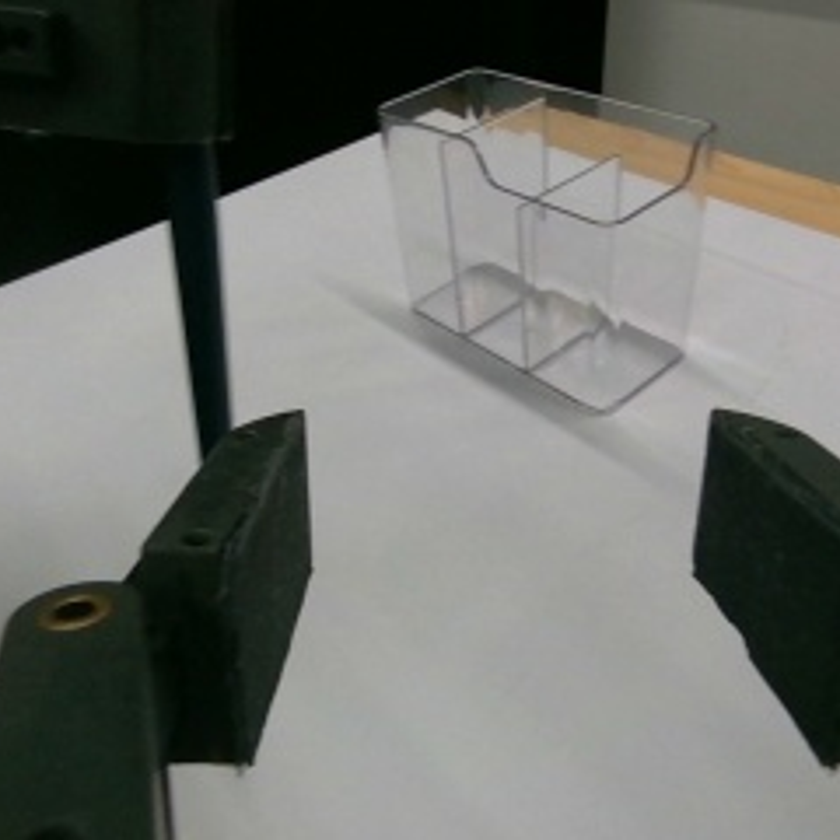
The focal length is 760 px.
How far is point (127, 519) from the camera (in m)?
0.293
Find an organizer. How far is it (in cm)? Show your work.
Position in the image: (547, 176)
Opposite edges: (393, 206), (693, 276)
Size in the image = sqrt((693 - 393)^2 + (276 - 206)^2) = 308 px
Real size: about 13.4 cm
Distance from the camera = focal length * real size / size in the image = 760 * 13.4 / 308 = 33.1 cm
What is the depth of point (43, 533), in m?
0.291
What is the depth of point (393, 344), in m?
0.362
